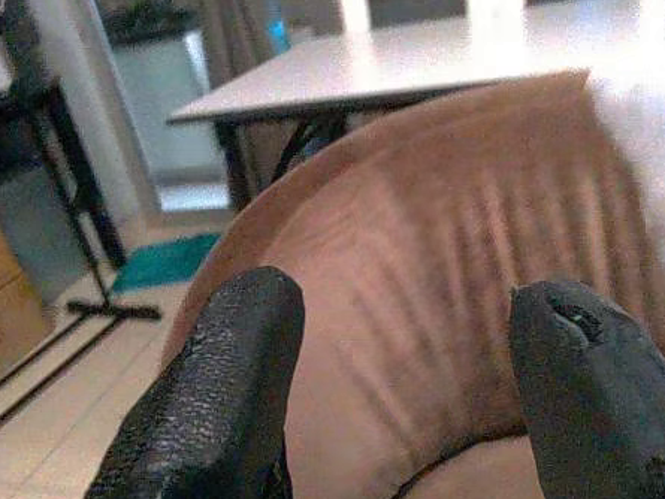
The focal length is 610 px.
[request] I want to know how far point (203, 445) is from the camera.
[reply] 6.1 centimetres
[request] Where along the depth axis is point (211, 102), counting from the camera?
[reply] 102.5 centimetres
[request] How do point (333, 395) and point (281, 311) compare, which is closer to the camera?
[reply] point (281, 311)
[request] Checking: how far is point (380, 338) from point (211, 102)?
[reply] 57.7 centimetres
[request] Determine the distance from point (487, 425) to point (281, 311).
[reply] 67.9 centimetres
